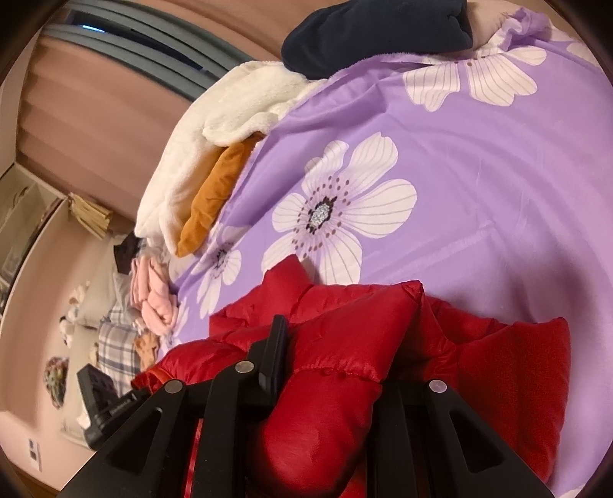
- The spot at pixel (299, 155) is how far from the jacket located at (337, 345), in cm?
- I'd say 31.4 centimeters.
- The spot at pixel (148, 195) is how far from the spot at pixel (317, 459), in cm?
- I'd say 60.3 centimeters.
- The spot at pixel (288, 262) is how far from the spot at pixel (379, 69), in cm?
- I'd say 27.9 centimeters.
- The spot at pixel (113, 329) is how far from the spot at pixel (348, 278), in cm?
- I'd say 117.8 centimeters.
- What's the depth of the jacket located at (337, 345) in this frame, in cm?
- Approximately 7.7 centimeters.
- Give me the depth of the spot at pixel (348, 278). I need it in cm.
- 20.4 centimeters.
